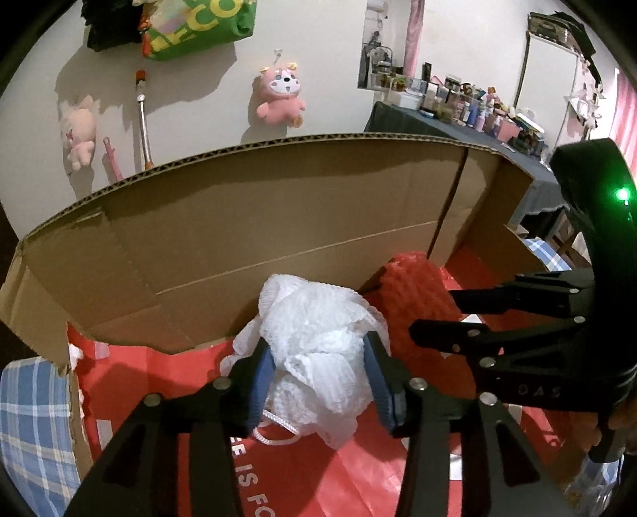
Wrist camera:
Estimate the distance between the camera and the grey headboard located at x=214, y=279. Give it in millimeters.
Not found.
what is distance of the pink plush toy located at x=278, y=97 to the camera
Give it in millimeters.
652
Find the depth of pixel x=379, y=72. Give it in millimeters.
743
